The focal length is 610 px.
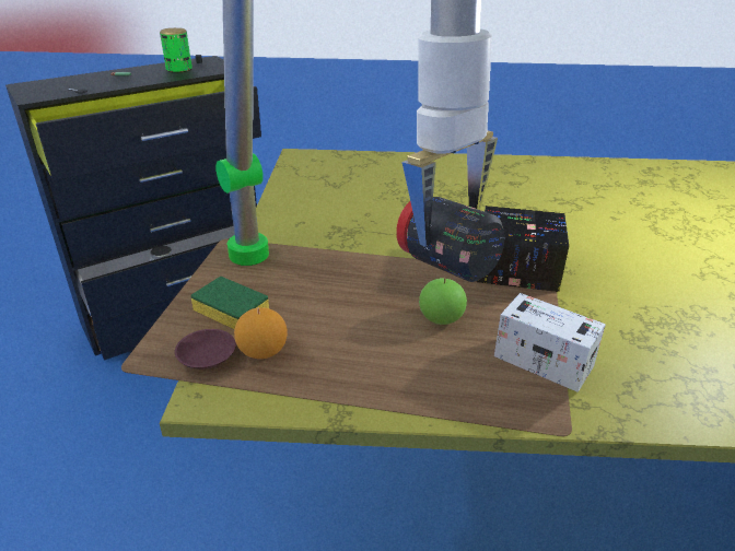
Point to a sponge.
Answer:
(226, 301)

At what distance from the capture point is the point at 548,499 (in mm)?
1523

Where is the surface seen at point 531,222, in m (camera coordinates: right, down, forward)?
(0.282, -0.091, 1.055)

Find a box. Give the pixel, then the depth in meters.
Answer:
[548, 341], 0.831 meters

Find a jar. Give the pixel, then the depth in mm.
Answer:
(455, 238), 582 mm

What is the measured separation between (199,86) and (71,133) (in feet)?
1.486

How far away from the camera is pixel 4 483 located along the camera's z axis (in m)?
1.551

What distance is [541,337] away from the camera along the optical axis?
0.834 metres

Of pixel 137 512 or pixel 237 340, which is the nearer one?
pixel 237 340

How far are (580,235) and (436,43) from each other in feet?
2.602

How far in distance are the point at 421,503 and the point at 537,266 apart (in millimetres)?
770

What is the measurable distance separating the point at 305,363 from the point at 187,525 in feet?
2.654

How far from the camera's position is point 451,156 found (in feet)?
5.044

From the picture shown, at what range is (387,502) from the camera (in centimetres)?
151.2

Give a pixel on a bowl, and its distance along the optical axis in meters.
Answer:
(205, 349), 0.904 meters

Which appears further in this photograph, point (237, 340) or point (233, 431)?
point (237, 340)

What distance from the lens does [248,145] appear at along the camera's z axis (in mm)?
989

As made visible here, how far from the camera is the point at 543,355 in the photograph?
2.778 ft

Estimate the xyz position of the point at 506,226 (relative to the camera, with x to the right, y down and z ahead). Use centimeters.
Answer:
(23.7, -8.3, 104.1)

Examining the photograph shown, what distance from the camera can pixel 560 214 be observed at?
1.080 m
